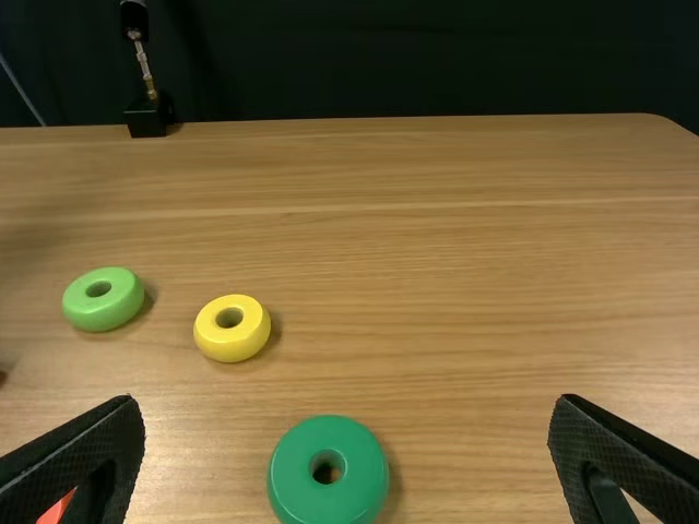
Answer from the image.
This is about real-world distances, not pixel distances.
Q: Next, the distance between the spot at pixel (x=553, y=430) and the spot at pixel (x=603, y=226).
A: Approx. 355 millimetres.
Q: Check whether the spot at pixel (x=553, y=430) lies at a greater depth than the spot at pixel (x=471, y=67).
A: No.
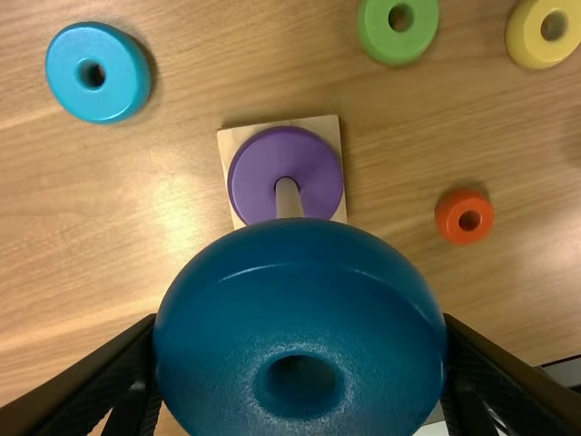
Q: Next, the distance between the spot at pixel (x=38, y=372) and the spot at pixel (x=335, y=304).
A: Approx. 362 millimetres.
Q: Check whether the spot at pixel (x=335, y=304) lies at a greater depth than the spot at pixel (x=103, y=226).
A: No.
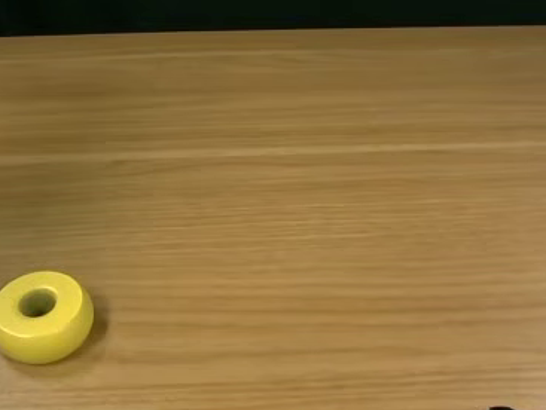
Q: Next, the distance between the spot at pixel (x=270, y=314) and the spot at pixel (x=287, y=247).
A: Approx. 53 millimetres.
